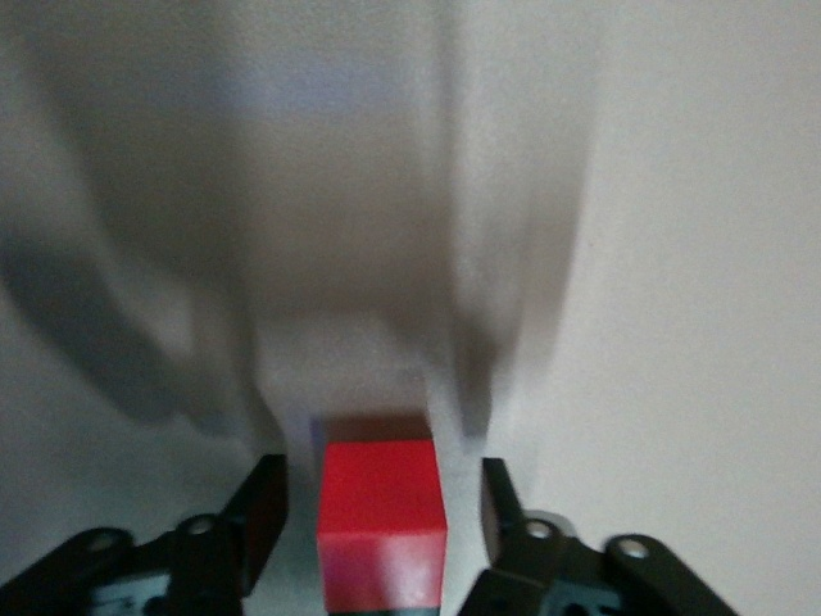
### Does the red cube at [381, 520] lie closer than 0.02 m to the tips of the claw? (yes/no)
no

